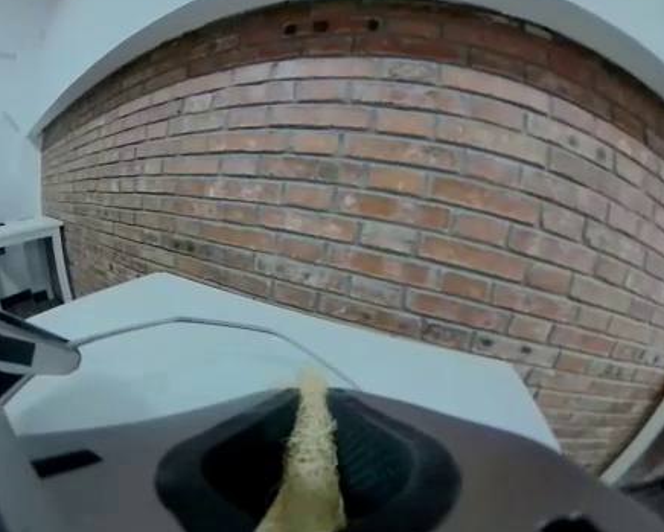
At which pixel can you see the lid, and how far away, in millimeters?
[209,339], 304 millimeters

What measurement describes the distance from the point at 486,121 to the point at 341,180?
12.38 inches

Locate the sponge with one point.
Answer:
[302, 506]

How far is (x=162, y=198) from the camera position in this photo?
59.5 cm

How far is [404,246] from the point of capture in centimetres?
45.9

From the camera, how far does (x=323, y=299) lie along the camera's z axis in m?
0.53

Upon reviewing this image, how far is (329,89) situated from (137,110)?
2.266 ft

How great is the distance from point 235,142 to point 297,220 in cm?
25.6

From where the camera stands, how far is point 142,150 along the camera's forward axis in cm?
58.0

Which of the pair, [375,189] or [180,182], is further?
[180,182]

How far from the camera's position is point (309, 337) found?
360mm

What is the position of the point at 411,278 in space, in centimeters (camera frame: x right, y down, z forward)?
(16.6, 2.5, 46.8)

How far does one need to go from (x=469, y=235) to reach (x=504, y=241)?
7.5 centimetres

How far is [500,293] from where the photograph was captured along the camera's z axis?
16.74 inches

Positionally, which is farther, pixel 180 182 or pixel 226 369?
pixel 180 182

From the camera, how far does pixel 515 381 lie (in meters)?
0.30

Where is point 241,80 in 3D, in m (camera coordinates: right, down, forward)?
(-0.216, -0.463, 0.458)

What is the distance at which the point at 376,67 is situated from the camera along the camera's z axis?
0.39 meters

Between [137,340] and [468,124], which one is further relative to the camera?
[468,124]
